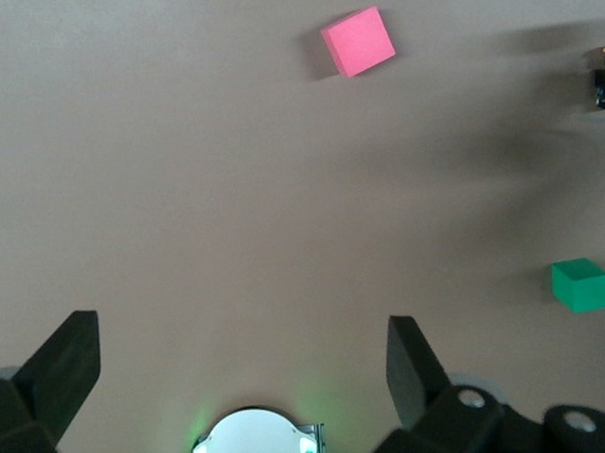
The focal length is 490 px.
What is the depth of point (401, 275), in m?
0.685
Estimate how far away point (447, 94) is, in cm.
62.3
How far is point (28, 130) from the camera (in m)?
0.619
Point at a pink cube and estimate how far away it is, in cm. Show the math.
Position in the image: (360, 43)
Endpoints: (332, 54), (385, 30)
Span in the image = √((385 − 332)² + (54 − 30)²) = 58 px
Real span ≈ 6.4 cm
Distance from the camera = focal length × real span ÷ span in the image = 490 × 6.4 ÷ 58 = 54.1 cm
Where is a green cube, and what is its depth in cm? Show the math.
Position in the image: (581, 284)
Endpoints: (581, 258), (581, 311)
Span in the image = 311 − 258 = 53 px
Real span ≈ 7.2 cm
Distance from the camera = focal length × real span ÷ span in the image = 490 × 7.2 ÷ 53 = 66.6 cm
